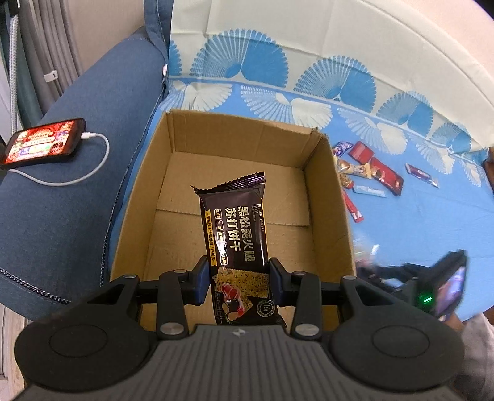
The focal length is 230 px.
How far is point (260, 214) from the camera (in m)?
0.14
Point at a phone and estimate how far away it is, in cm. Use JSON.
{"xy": [50, 142], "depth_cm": 23.4}
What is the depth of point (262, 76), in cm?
56.4
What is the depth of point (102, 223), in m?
0.30
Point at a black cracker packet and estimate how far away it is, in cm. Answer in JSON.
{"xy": [232, 215], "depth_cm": 14.3}
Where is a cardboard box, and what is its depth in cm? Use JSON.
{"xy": [198, 149], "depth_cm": 42.3}
